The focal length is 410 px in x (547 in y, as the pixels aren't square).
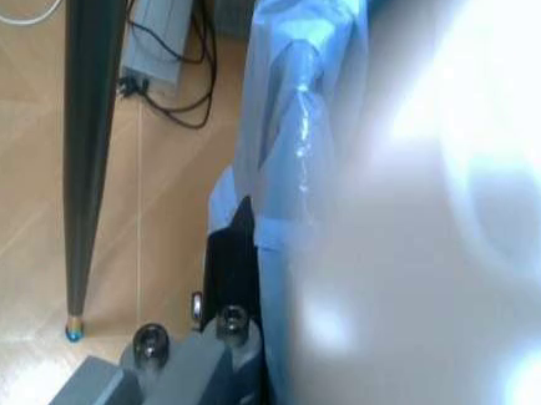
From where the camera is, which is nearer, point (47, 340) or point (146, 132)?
point (47, 340)

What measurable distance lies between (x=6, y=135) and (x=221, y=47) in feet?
1.74

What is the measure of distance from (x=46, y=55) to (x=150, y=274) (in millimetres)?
452

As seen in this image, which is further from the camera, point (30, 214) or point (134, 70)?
point (134, 70)

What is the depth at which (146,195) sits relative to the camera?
0.85 metres

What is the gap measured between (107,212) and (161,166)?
14.2 centimetres

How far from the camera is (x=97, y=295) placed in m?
0.75

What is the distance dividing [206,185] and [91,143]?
20.87 inches

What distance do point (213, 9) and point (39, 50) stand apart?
443mm

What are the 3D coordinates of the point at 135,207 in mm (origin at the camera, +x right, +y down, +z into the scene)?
(-286, 8, 833)

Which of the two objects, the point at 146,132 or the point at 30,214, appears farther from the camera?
the point at 146,132

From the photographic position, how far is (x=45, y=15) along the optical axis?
0.91 m

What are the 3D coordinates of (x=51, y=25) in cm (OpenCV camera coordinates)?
(-50.9, -30.9, 90.4)

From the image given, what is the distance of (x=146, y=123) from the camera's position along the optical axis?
90.6 cm

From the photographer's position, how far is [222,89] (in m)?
1.01

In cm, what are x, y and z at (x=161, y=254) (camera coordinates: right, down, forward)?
(-22.6, 8.2, 82.0)

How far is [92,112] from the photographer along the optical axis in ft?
1.16

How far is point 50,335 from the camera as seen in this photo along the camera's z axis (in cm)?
69.6

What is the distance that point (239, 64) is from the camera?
105.2cm

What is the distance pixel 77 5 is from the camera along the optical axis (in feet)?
0.95

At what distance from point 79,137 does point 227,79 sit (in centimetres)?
68.9
